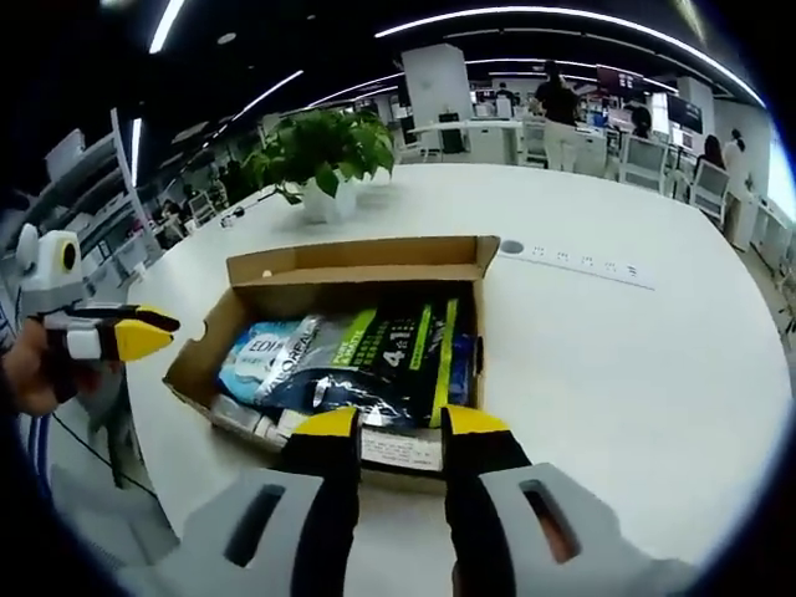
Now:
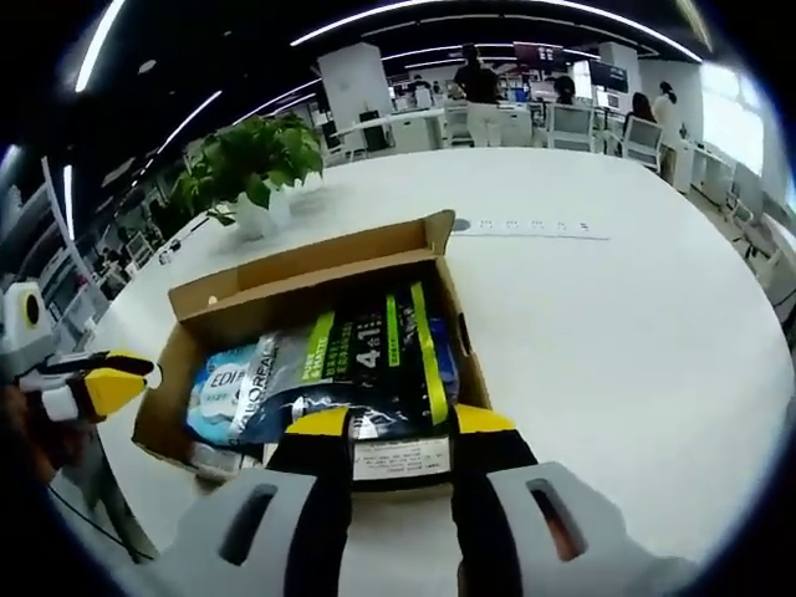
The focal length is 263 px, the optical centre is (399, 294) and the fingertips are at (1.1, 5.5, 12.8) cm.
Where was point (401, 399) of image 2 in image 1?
[410, 399]
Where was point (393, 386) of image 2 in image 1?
[407, 386]
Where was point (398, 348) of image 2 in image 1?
[421, 355]
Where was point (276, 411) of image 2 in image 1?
[303, 384]
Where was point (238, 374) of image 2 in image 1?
[276, 345]
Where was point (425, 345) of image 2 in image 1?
[445, 357]
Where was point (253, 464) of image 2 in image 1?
[268, 426]
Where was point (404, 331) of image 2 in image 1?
[431, 341]
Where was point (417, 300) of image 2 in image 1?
[450, 315]
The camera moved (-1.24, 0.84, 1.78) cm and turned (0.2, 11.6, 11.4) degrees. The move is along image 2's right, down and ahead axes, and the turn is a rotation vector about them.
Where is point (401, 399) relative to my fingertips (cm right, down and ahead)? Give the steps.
In image 1: (410, 399)
Lens distortion: too large to triangulate
Depth by eye: about 13.5 cm
Right of the camera: about 0.1 cm
Down from the camera: about 5.7 cm
Offset = (right, down, depth) - fingertips = (0.1, 5.7, 13.5) - (1.1, 5.5, 12.8) = (-1.0, 0.2, 0.7) cm
Would the fingertips close on that exact spot? maybe
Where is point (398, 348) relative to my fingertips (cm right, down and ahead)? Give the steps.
In image 1: (421, 355)
Lens distortion: small
Corrected for the turn = (421, 355) rotated by (-0.2, -11.6, -11.4) degrees = (380, 356)
Shift in x = 380 - 398 = -18 px
Pixels from centre = 380 - 399 = -19 px
Depth = (focal length * move right - pixels from centre * move ahead) / shift = (263 * (-1.24) - (-19) * 1.78) / (-18) = (-326.12 - (-33.82)) / (-18) = -292.3 / (-18) = 16.2 cm
Right of the camera = (x - centre x) * depth / focal length = (398 - 399) * 16.2 / 263 = -0.1 cm
Down from the camera = (y - centre y) * depth / focal length = (348 - 294) * 16.2 / 263 = 3.3 cm
Offset = (right, down, depth) - fingertips = (-0.1, 3.3, 16.2) - (1.1, 5.5, 12.8) = (-1.2, -2.2, 3.4) cm
Would the fingertips close on that exact spot? no
